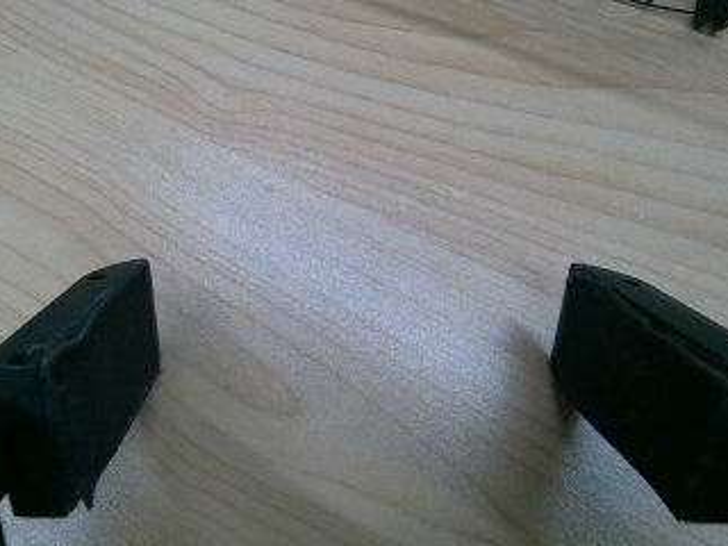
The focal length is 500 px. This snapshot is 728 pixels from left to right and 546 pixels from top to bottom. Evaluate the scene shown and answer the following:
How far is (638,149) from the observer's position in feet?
0.442

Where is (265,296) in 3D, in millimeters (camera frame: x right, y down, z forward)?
(-22, 5, 106)

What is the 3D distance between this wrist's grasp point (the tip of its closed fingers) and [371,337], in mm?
12

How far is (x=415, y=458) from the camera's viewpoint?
0.094 metres

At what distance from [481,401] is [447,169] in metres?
0.058

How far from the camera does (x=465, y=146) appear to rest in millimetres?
130

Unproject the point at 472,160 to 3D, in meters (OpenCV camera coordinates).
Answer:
(0.027, -0.029, 0.128)

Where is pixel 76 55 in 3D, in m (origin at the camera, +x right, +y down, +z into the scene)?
(-0.083, -0.063, 0.134)

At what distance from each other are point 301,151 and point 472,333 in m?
0.061

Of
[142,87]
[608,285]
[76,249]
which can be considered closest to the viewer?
[608,285]

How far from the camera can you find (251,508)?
0.087 meters

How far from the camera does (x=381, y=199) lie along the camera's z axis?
121mm

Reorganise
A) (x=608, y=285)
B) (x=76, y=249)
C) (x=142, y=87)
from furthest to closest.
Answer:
(x=142, y=87) → (x=76, y=249) → (x=608, y=285)

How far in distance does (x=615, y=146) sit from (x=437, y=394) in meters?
0.083

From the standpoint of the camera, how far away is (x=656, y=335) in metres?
0.071

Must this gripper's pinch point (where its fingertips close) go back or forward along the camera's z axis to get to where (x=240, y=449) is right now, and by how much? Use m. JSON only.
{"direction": "back", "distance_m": 0.021}

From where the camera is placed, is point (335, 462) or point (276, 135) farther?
point (276, 135)

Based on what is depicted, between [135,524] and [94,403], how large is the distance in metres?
0.033

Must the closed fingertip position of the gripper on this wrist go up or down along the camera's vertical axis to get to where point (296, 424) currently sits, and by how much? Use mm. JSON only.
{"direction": "down", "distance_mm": 23}

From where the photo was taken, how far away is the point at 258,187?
0.119 meters

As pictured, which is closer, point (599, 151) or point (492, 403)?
point (492, 403)

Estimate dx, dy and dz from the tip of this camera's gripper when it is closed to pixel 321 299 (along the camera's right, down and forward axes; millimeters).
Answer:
(-7, -1, -5)

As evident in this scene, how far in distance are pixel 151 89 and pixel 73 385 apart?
9.8 centimetres

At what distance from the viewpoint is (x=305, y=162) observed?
0.406ft

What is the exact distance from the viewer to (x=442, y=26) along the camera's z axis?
0.151 meters

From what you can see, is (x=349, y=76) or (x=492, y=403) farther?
(x=349, y=76)

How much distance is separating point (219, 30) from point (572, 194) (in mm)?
109
